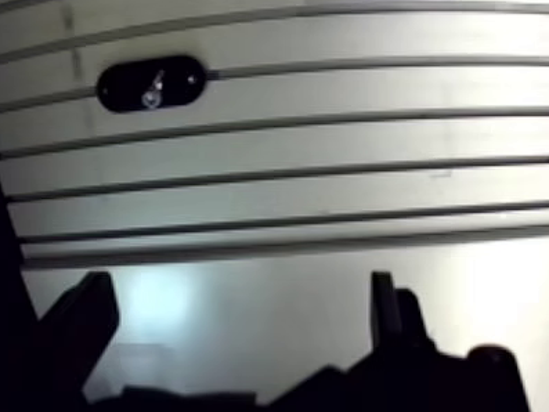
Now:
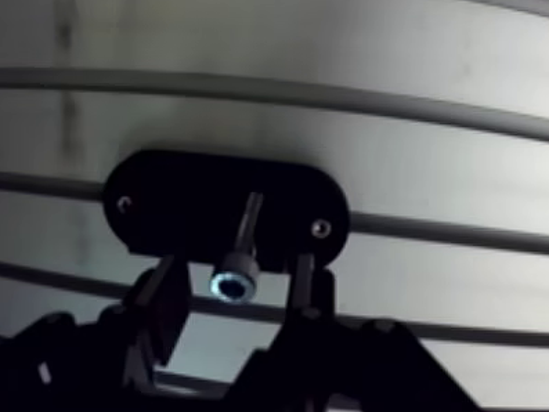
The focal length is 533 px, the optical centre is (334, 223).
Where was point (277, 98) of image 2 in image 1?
[166, 29]
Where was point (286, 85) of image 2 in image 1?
[169, 22]
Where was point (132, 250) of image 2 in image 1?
[114, 111]
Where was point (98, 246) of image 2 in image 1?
[97, 117]
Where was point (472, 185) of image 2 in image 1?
[259, 46]
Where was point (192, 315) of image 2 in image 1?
[147, 143]
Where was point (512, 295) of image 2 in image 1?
[298, 96]
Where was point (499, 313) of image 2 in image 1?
[294, 107]
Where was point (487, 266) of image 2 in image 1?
[279, 83]
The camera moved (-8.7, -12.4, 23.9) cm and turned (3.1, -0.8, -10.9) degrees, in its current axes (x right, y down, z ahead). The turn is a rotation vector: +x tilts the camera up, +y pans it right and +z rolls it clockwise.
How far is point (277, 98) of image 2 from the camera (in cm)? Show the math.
In image 1: (166, 29)
Lens distortion: too large to triangulate
Depth ≈ 20.6 cm
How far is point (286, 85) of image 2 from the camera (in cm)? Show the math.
In image 1: (169, 22)
Lens distortion: too large to triangulate
Depth ≈ 20.4 cm
